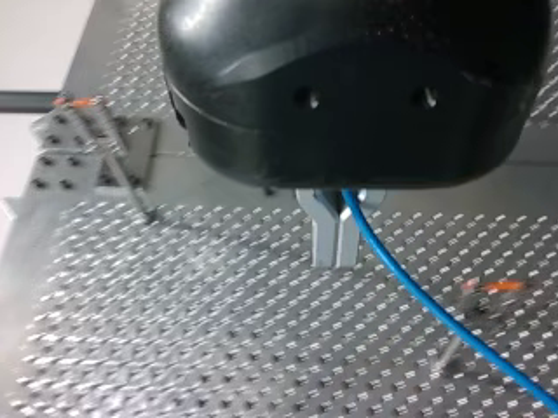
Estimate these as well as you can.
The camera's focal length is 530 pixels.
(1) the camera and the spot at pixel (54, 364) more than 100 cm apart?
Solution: no
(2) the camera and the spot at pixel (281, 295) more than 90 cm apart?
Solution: no
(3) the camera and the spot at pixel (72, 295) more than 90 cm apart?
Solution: no
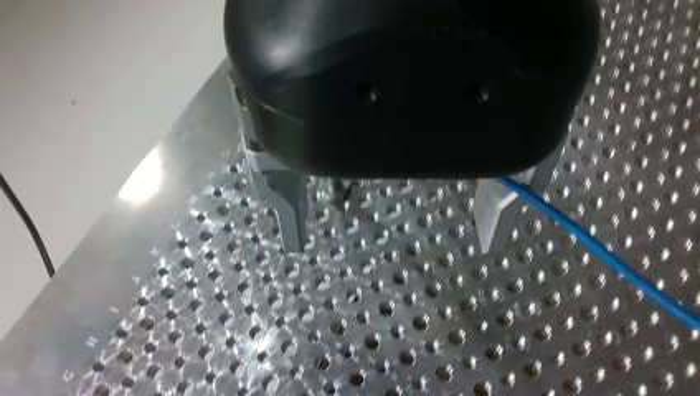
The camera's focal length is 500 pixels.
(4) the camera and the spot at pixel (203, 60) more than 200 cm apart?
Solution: no
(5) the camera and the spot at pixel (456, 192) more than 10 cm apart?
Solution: yes
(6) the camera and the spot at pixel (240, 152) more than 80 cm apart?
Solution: no
